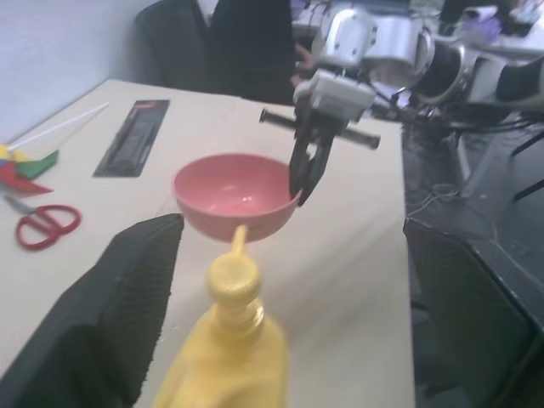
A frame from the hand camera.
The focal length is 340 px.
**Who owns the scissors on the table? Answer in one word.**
Unknown

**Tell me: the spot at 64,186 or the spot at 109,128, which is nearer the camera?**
The spot at 64,186.

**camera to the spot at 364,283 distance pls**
16 inches.

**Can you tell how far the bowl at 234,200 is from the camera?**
14 inches.

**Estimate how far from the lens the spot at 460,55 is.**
13 inches.

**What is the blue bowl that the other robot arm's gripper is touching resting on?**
The bowl by the other arm's gripper is pink, not blue, and it appears to be over the light-coloured table.

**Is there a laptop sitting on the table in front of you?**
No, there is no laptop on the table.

